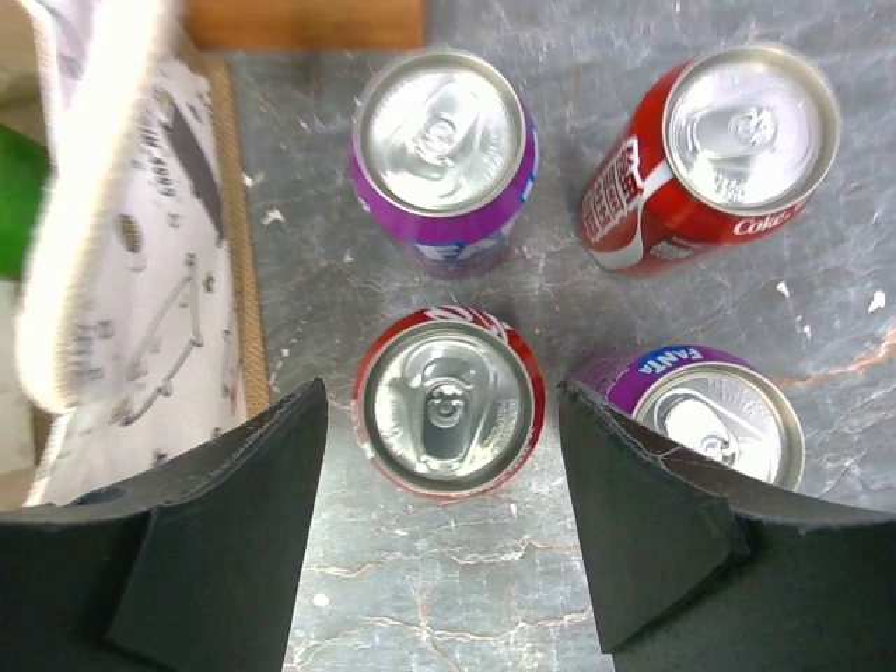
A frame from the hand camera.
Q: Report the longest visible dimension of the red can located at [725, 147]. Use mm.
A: 103 mm
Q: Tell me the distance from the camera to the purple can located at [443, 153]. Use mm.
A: 172 mm
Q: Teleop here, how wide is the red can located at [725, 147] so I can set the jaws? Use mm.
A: 59 mm
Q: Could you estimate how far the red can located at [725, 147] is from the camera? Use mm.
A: 167 mm
